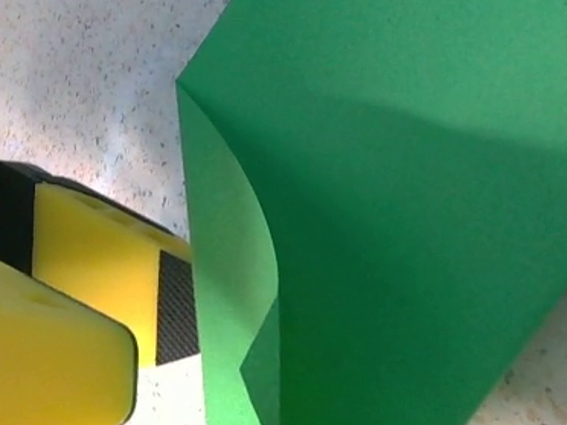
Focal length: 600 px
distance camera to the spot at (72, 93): 308 mm
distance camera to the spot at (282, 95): 144 mm
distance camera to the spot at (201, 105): 154 mm
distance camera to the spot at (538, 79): 108 mm
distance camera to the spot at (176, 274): 146 mm
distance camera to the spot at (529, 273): 108 mm
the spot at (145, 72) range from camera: 245 mm
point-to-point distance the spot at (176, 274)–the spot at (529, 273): 80 mm
